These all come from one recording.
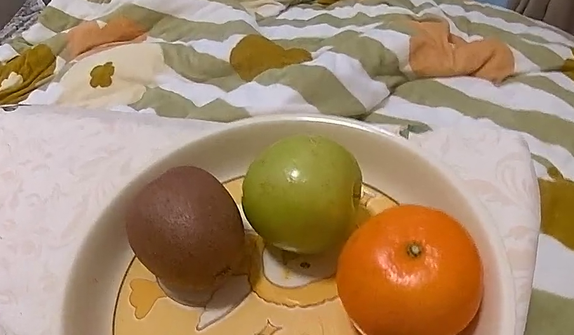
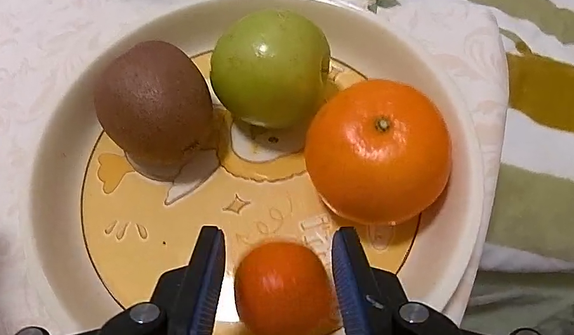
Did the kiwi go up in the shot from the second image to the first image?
No

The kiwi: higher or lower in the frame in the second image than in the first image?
Higher

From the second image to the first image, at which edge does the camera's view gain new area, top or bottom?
Top

